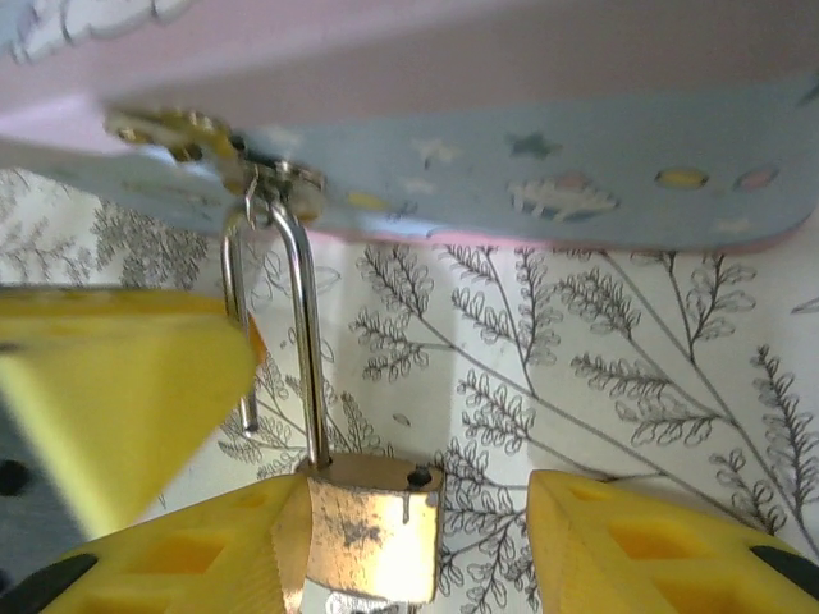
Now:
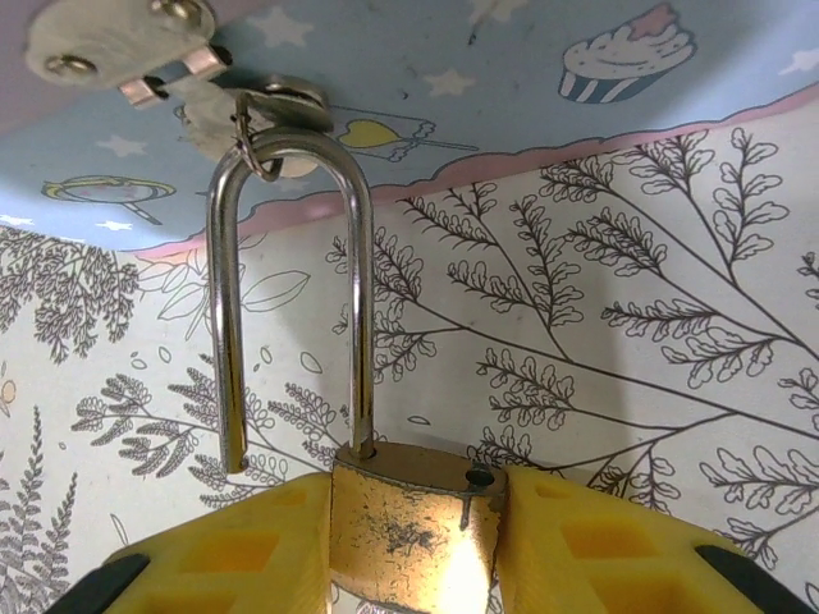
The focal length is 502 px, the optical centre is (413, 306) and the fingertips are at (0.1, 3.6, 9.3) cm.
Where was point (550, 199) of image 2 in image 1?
[551, 250]
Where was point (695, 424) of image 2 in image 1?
[630, 476]
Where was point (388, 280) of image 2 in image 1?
[401, 292]
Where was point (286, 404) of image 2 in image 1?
[299, 381]
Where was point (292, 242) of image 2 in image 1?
[330, 243]
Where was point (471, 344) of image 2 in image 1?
[457, 363]
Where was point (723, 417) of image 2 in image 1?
[655, 476]
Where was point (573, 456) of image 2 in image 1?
[521, 479]
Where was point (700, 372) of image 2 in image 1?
[644, 432]
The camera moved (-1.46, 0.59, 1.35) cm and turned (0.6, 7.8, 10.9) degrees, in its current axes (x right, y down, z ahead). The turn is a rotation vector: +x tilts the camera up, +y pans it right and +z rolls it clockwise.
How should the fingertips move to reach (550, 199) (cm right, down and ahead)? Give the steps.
Match in image 1: (551, 250)
Lens distortion: small
With the camera's turn undone = (551, 250) rotated by (-0.6, -7.8, -10.9) degrees = (468, 239)
Parallax in x = 468 − 550 = -82 px
Pixels from centre = 468 − 413 = 55 px
Depth = (focal length × move right − pixels from centre × move ahead) / parallax = (502 × (-1.46) − 55 × 1.35) / (-82) = (-732.92 − 74.25) / (-82) = -807.17 / (-82) = 9.8 cm
Right of the camera = (x − centre x) × depth / focal length = (550 − 413) × 9.8 / 502 = 2.7 cm
Down from the camera = (y − centre y) × depth / focal length = (199 − 306) × 9.8 / 502 = -2.1 cm
Offset = (right, down, depth) − fingertips = (2.7, -2.1, 9.8) − (0.1, 3.6, 9.3) = (2.6, -5.7, 0.5) cm
Between the fingers? no
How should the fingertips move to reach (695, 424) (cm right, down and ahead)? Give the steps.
Match in image 1: (630, 476)
Lens distortion: small
With the camera's turn undone = (630, 476) rotated by (-0.6, -7.8, -10.9) degrees = (581, 437)
Parallax in x = 581 − 695 = -114 px
Pixels from centre = 581 − 413 = 168 px
Depth = (focal length × move right − pixels from centre × move ahead) / parallax = (502 × (-1.46) − 168 × 1.35) / (-114) = (-732.92 − 226.8) / (-114) = -959.72 / (-114) = 8.4 cm
Right of the camera = (x − centre x) × depth / focal length = (695 − 413) × 8.4 / 502 = 4.7 cm
Down from the camera = (y − centre y) × depth / focal length = (424 − 306) × 8.4 / 502 = 2.0 cm
Offset = (right, down, depth) − fingertips = (4.7, 2.0, 8.4) − (0.1, 3.6, 9.3) = (4.6, -1.6, -0.9) cm
Between the fingers? maybe
